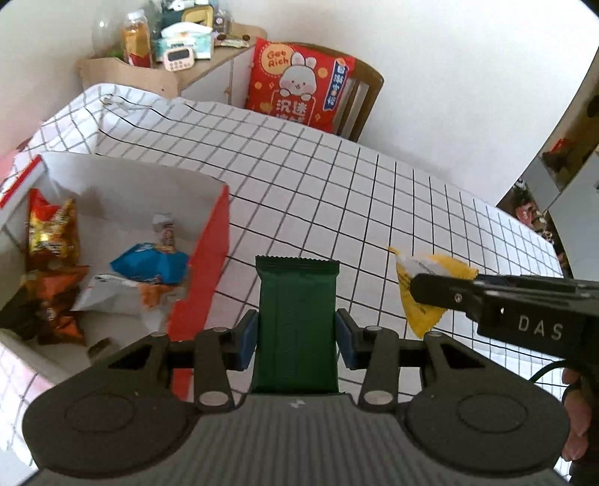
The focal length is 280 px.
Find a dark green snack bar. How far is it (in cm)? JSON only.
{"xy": [296, 353], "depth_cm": 12.0}
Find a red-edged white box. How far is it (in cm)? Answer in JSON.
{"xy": [119, 194], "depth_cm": 27.1}
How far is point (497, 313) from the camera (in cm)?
10.1
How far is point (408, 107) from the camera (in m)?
0.939
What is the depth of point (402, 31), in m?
0.705
